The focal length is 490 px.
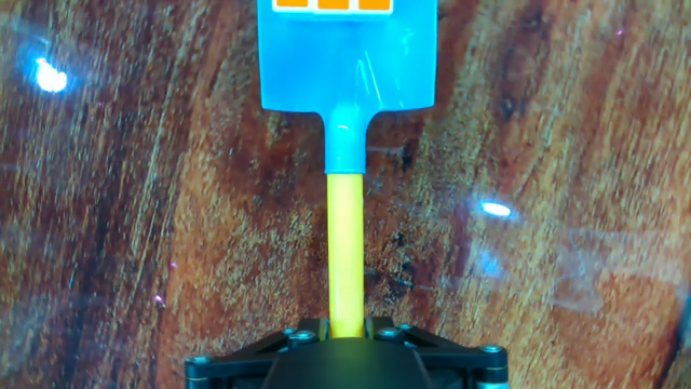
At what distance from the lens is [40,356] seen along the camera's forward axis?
0.33m

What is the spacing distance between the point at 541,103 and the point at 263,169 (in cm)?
18.6

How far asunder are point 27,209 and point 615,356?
408mm

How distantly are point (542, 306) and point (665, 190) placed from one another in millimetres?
111

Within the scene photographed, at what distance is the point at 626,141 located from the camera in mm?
321

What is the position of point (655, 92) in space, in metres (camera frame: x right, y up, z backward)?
(0.199, 0.071, -0.317)

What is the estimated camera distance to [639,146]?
321 mm

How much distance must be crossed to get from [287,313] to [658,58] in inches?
11.58

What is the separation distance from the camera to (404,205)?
1.064 feet

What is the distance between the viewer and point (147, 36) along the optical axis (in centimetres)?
31.4

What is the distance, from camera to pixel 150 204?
1.060 ft

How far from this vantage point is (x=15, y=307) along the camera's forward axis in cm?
32.7

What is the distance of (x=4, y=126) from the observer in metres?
0.32

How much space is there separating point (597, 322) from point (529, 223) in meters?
0.08

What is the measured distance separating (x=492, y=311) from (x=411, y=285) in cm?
5.8

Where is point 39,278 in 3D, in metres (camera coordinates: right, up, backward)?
(-0.207, -0.051, -0.326)

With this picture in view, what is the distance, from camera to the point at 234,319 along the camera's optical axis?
330 millimetres

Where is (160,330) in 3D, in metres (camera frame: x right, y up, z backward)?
(-0.128, -0.087, -0.330)
